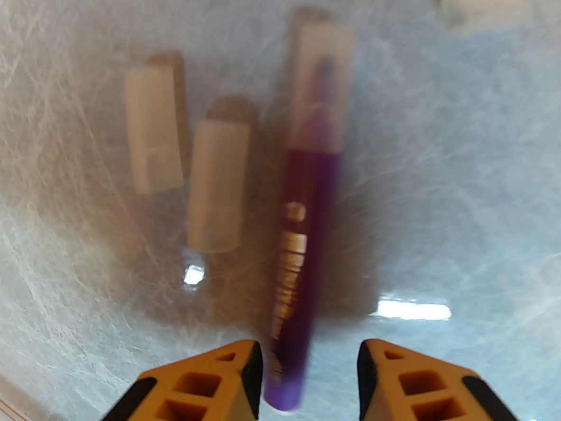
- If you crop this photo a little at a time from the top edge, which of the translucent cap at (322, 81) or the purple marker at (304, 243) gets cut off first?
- The translucent cap
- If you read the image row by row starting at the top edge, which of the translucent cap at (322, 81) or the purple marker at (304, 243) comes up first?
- The translucent cap
